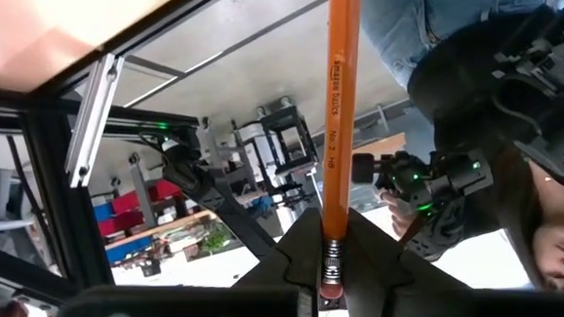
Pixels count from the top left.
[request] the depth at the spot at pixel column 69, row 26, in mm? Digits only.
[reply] 273
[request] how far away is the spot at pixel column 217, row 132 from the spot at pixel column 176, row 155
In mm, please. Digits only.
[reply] 3194
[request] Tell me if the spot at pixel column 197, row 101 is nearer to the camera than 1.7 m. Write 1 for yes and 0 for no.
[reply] 0
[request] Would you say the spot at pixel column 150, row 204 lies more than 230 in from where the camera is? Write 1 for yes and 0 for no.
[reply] 0
